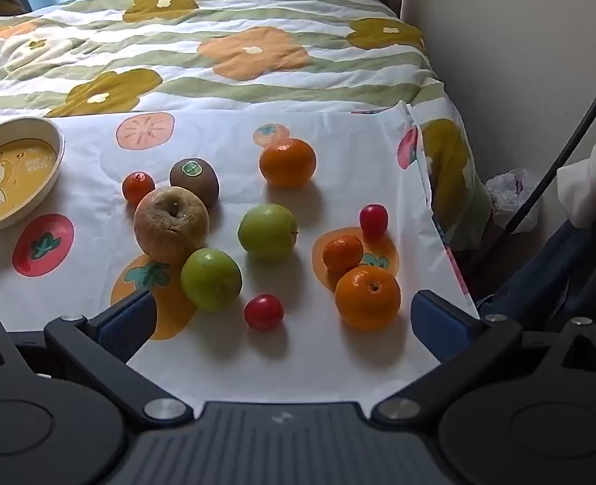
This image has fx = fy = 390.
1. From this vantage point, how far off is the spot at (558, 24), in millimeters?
625 millimeters
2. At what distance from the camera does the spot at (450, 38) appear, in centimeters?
109 centimeters
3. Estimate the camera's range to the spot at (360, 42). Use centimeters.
101 centimeters
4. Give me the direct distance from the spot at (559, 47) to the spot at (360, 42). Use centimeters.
55 centimeters
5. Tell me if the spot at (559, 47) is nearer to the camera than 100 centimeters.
yes
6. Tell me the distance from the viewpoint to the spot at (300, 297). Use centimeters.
37 centimeters
